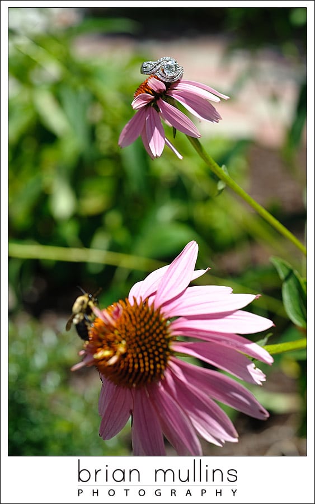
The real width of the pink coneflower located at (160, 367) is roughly 0.09 metres.
